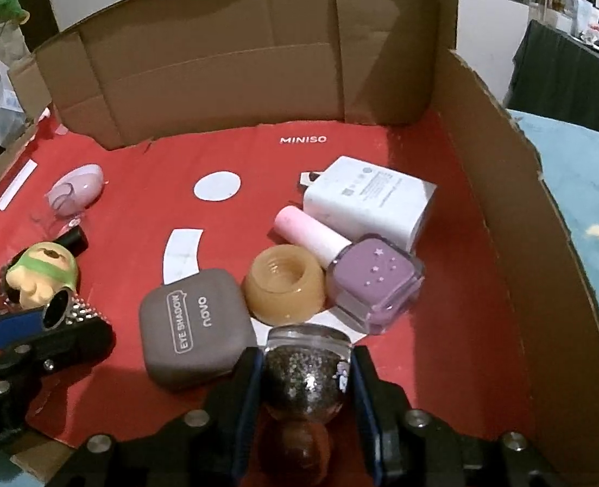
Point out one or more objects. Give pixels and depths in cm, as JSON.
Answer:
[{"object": "glitter bottle", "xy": [305, 373], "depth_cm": 10.1}]

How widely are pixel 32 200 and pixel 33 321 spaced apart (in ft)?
0.536

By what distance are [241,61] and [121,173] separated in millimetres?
137

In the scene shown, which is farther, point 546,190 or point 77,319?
point 77,319

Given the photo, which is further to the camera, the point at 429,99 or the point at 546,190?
the point at 429,99

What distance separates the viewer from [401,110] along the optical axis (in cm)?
23.8

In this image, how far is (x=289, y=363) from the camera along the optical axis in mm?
105

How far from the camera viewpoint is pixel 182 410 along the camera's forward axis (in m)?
0.122

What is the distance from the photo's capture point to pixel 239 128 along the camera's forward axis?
0.272 metres

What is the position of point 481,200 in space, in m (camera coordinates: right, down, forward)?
(0.086, -0.022, 0.141)

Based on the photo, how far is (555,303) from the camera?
76mm

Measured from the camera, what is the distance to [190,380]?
119mm

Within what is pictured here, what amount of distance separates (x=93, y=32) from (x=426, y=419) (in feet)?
1.100

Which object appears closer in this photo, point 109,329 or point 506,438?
point 506,438

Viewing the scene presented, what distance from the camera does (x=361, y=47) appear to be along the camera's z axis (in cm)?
20.7

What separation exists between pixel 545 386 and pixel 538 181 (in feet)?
0.216

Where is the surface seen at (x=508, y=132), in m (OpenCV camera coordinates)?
(0.081, -0.045, 0.107)

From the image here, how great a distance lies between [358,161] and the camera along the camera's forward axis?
0.184 meters
